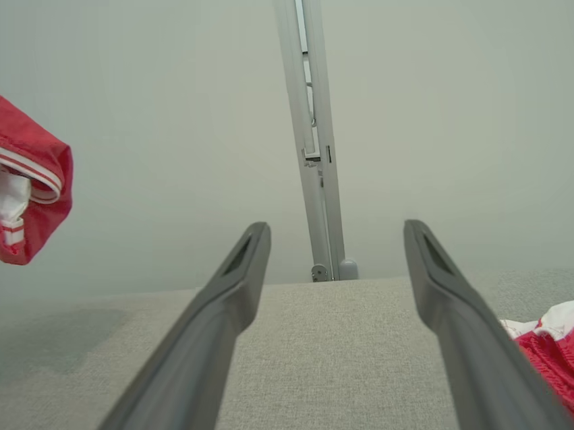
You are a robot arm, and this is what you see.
camera distance difference the spot at (293, 12) vs the spot at (288, 329) = 21.8 centimetres
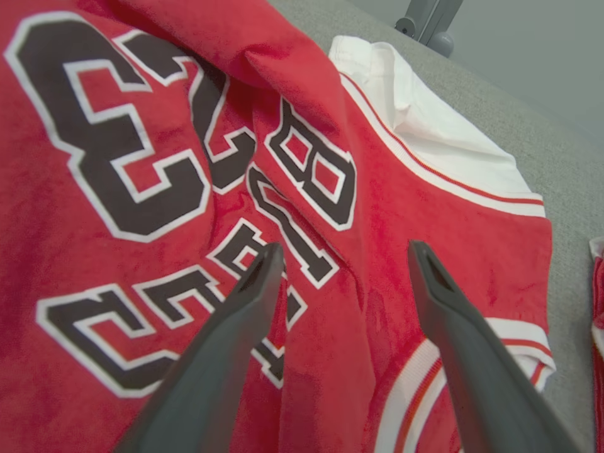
camera distance difference the spot at (587, 38) vs the spot at (468, 252) = 21.9 centimetres
